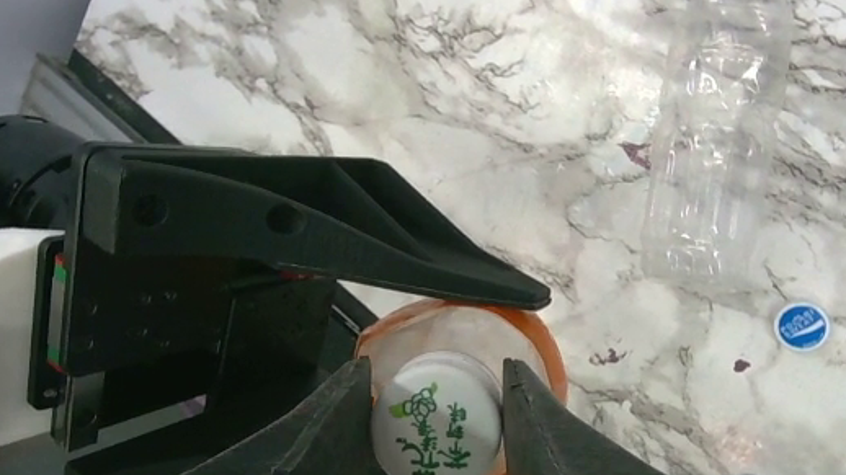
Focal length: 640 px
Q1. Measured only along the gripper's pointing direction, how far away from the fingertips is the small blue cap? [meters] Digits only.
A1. 0.139

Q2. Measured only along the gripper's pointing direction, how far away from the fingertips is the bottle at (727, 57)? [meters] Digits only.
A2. 0.273

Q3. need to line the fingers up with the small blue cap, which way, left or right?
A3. right

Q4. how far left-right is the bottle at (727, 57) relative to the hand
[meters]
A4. 0.169 right

